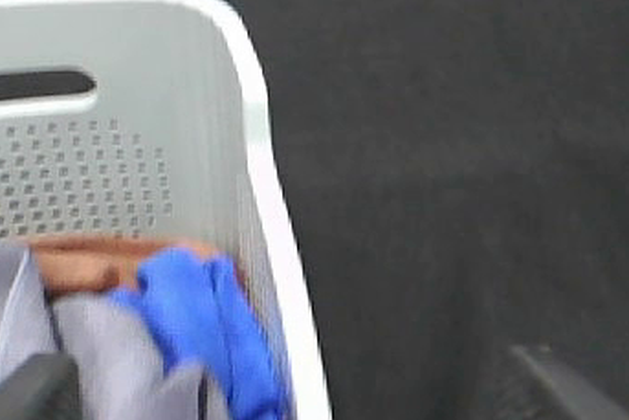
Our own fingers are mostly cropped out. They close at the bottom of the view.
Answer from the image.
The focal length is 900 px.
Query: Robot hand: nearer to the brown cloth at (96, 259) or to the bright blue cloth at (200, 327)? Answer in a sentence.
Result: Looking at the brown cloth at (96, 259) and the bright blue cloth at (200, 327), the one closer to the robot's fingers is the bright blue cloth.
